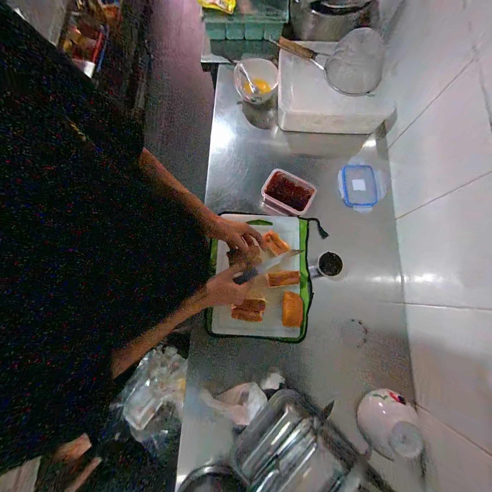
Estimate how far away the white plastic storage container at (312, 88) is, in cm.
72.0
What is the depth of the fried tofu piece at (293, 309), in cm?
57.7
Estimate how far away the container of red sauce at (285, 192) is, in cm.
64.9
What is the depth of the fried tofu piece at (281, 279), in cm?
57.3
